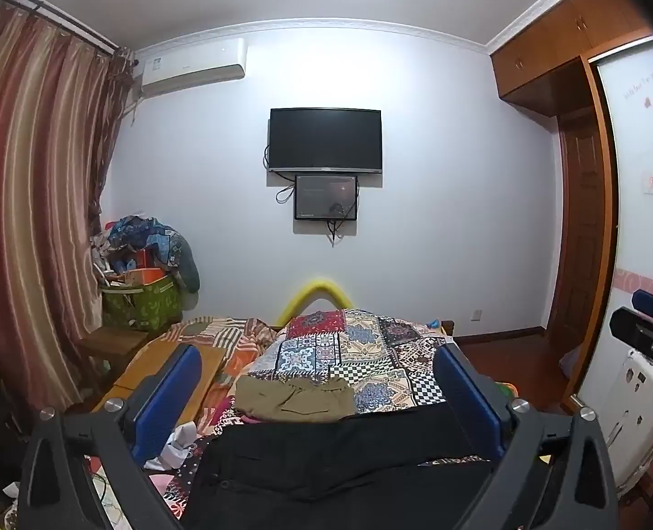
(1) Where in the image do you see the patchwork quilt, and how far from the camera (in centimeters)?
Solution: (362, 351), 94 centimetres
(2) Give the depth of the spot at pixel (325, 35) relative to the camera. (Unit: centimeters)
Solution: 155 centimetres
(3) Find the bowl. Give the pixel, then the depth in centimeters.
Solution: not found
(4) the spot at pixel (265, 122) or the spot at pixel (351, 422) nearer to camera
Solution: the spot at pixel (351, 422)
